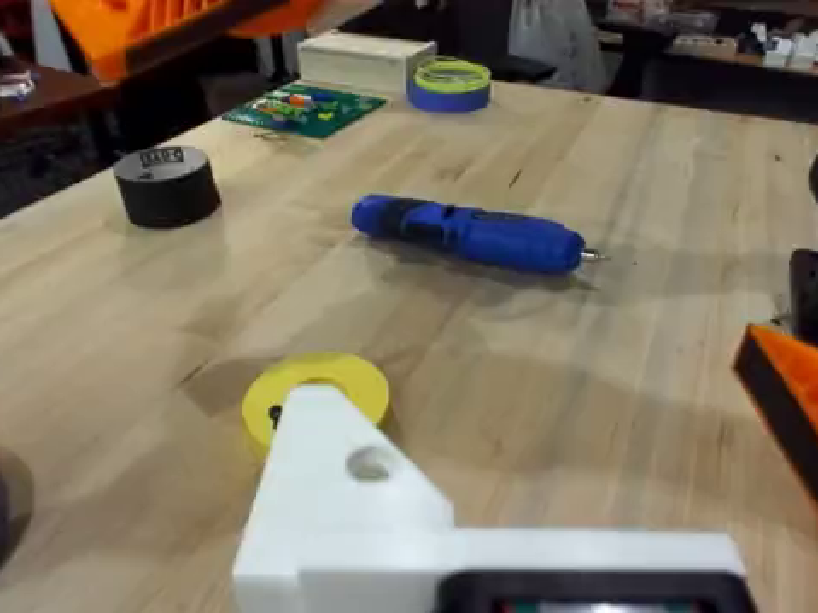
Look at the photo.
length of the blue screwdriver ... 22.5 centimetres
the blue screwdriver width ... 4.5 centimetres
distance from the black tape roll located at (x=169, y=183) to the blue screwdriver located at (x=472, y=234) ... 28.5 centimetres
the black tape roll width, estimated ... 8.2 centimetres
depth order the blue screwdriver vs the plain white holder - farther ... The blue screwdriver
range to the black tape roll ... 57.2 centimetres
